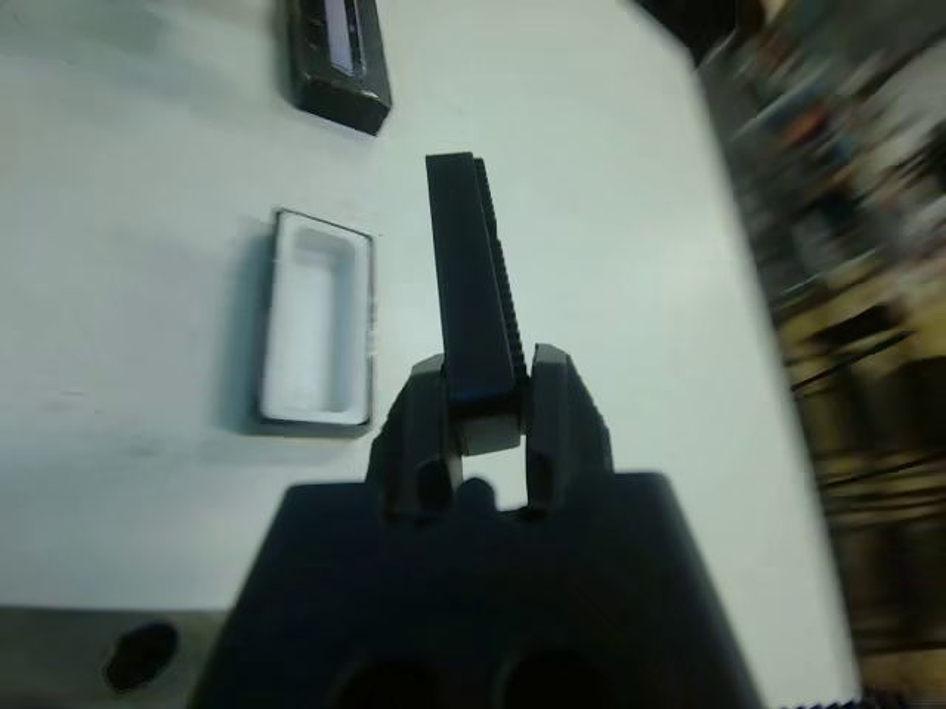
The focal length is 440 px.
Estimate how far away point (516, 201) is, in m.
0.374
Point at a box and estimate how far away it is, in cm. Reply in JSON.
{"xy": [315, 318], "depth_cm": 22.7}
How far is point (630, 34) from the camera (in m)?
0.726
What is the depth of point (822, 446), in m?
2.663
